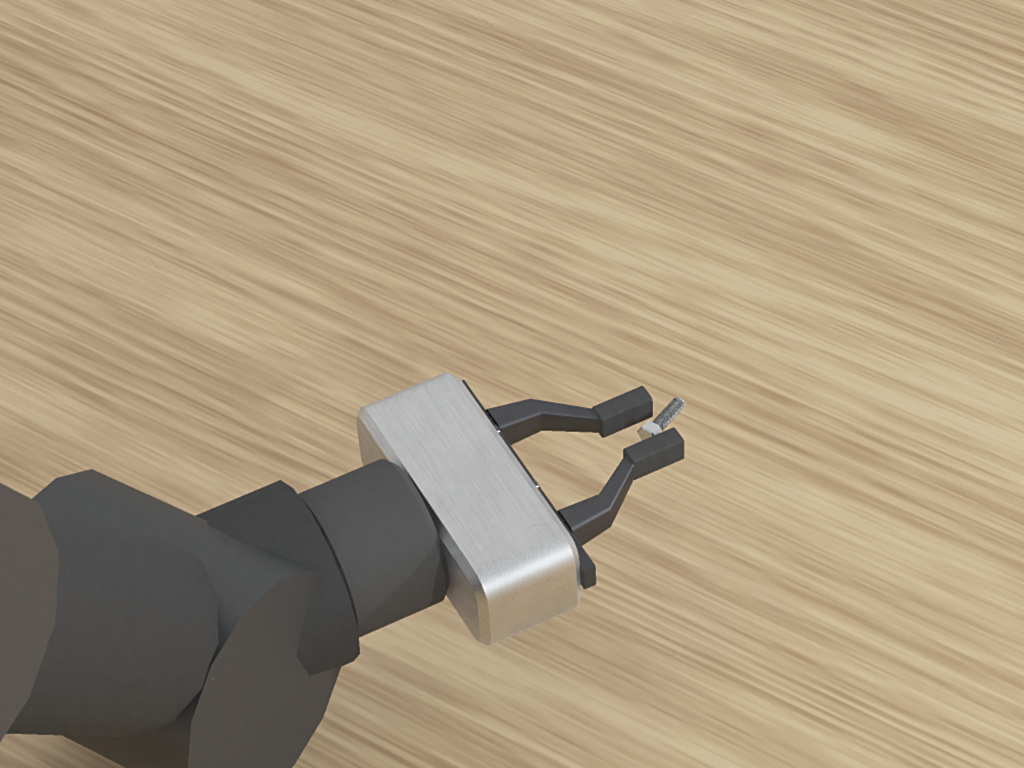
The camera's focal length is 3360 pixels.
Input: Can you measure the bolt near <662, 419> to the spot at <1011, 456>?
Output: ~0.21 metres
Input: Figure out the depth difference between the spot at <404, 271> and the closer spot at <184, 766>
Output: ~0.37 metres
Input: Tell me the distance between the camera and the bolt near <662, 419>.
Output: ~1.39 metres
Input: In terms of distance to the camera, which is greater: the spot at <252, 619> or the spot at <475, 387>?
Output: the spot at <475, 387>
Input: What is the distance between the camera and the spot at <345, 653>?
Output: ~1.33 metres
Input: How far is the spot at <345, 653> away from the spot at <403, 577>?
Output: ~0.04 metres
